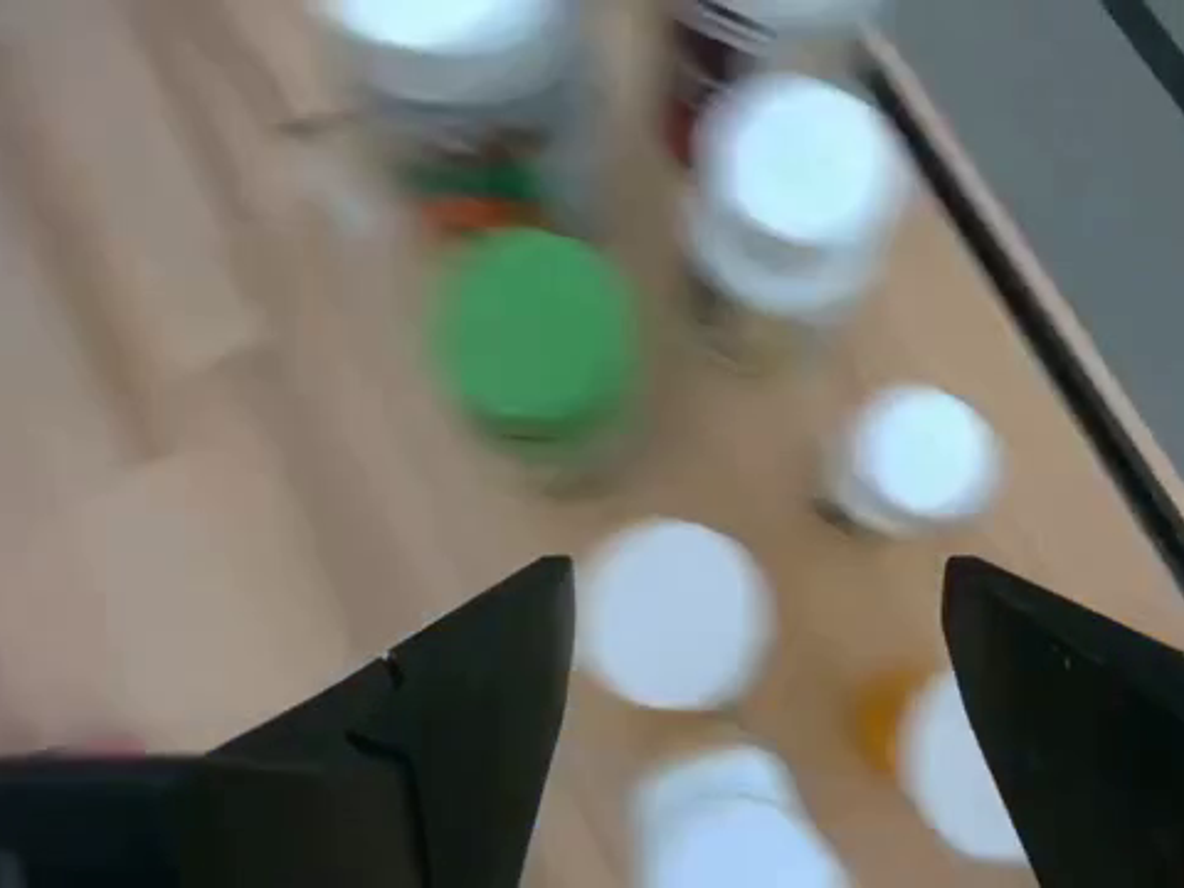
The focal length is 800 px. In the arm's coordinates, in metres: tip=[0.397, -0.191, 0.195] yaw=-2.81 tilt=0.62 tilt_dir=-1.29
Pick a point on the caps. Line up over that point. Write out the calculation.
Caps: pixel (538, 334)
Going straight down, the gripper lands at: (724, 617)
Offset right in the picture ≈ -0.041 m
Offset up in the picture ≈ 0.058 m
Picture right, in the arm's axes = (cos(yaw), sin(yaw)) = (cos(-2.81), sin(-2.81)) = (-0.946, -0.326)
Picture up, in the arm's axes = (-sin(yaw), cos(yaw)) = (0.326, -0.946)
Move = offset right × picture right + offset up × picture up = -0.041 × (-0.946, -0.326) + 0.058 × (0.326, -0.946) = (0.058, -0.042) m
Goal = tip + move = (0.397, -0.191) + (0.058, -0.042) = (0.455, -0.233) m
Length of the move = √(0.058² + (-0.042)²) = 0.072 m
Lined up already (within 0.02 m)? 0.072 ≥ 0.02, so no
